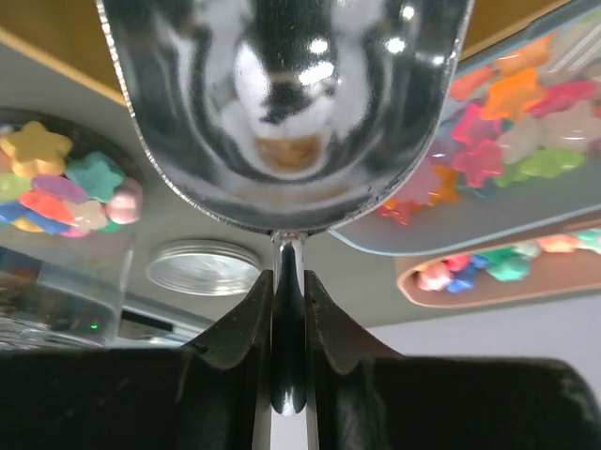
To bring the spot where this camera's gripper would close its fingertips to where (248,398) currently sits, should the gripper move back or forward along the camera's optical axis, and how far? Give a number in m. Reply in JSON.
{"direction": "back", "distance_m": 0.092}

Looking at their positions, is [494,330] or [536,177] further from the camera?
[494,330]

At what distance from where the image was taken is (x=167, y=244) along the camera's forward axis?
258 millimetres

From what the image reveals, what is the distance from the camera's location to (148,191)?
7.94 inches

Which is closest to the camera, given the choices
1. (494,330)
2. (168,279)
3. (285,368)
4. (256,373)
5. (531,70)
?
(256,373)

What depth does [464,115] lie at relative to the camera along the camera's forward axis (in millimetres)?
141

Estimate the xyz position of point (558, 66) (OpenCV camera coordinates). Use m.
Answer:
(0.088, -0.055, 0.124)

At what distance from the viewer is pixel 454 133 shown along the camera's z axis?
0.148 metres

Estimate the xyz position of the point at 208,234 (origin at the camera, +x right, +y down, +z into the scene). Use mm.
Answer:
(-62, 4, 249)

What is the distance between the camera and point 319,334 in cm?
8.5

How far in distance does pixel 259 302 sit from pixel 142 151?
0.107 metres

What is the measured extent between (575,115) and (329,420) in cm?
14.6

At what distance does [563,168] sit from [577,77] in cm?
3.7

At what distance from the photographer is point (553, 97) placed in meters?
0.133

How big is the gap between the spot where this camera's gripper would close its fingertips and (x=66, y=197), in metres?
0.104

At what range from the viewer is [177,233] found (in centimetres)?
24.6

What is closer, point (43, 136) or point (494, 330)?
point (43, 136)

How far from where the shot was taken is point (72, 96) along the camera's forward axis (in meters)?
0.142

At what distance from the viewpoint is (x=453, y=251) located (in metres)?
0.180

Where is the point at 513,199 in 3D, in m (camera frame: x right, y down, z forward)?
(0.092, -0.012, 0.157)

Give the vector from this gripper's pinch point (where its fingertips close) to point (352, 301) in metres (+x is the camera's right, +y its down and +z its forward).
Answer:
(0.059, 0.058, 0.241)

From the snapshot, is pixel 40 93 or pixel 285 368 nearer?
pixel 285 368

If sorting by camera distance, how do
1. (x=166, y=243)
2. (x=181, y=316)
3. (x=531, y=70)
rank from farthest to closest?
1. (x=181, y=316)
2. (x=166, y=243)
3. (x=531, y=70)

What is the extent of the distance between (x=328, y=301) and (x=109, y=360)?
0.263 ft

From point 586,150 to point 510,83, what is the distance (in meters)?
0.047

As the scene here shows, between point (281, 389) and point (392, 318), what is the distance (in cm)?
38.9

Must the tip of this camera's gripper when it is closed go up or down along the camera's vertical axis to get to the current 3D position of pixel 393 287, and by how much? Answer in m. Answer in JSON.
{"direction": "down", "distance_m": 0.037}
